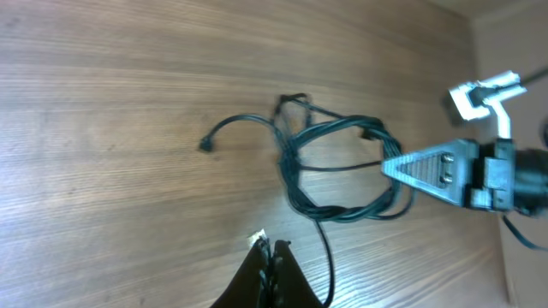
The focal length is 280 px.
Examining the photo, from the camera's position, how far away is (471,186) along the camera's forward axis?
258 millimetres

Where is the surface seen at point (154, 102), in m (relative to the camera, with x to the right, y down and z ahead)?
(-0.139, -0.061, 0.320)

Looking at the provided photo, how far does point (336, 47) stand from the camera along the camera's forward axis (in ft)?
1.58

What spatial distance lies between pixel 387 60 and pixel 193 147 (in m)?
0.43

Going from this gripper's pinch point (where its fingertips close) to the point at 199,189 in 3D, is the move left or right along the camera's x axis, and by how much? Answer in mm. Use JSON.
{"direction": "left", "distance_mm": 90}

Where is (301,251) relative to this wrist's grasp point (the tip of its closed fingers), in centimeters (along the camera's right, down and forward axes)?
(4.1, 10.8, 31.2)

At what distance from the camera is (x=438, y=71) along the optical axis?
2.147 ft

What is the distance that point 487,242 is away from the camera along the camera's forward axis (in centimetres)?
70.6

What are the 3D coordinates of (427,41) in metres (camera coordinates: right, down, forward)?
(0.355, -0.264, 0.639)

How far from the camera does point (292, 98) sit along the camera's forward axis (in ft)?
1.39

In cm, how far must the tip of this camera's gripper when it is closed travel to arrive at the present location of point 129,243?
25.8

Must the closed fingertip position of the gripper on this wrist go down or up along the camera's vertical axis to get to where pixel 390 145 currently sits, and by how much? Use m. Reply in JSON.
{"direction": "up", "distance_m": 0.044}

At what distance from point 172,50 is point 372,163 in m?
0.37

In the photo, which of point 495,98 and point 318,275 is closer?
point 495,98

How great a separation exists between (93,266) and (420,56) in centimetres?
69.8

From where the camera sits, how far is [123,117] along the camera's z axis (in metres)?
0.30

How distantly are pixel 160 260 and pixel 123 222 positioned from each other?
5.9cm

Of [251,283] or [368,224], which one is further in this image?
[368,224]

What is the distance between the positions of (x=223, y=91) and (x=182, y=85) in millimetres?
52

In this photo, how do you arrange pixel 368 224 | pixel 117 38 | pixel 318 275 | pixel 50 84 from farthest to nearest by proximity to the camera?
pixel 368 224 > pixel 318 275 > pixel 117 38 > pixel 50 84

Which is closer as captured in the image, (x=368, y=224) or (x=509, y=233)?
(x=368, y=224)

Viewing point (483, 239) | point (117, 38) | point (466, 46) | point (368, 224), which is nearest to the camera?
point (117, 38)

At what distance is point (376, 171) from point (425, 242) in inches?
7.94

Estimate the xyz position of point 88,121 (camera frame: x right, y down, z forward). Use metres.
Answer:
(-0.192, -0.034, 0.285)

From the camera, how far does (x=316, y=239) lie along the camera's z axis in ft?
1.39

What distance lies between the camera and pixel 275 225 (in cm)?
38.8

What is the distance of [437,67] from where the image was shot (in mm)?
652
